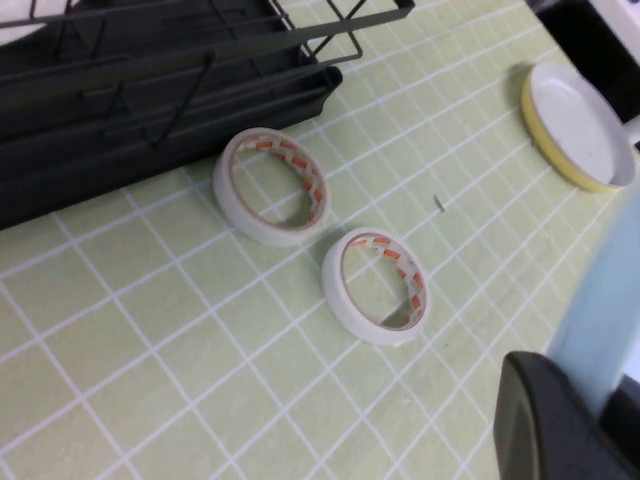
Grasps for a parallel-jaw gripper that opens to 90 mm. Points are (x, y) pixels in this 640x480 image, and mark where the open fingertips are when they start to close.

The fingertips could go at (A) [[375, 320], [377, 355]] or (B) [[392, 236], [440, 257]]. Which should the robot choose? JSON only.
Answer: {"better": "A", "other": "misses"}

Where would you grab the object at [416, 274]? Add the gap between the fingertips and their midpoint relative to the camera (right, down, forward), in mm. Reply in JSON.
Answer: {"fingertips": [[390, 313], [415, 350]], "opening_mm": 34, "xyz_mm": [67, 65, 468]}

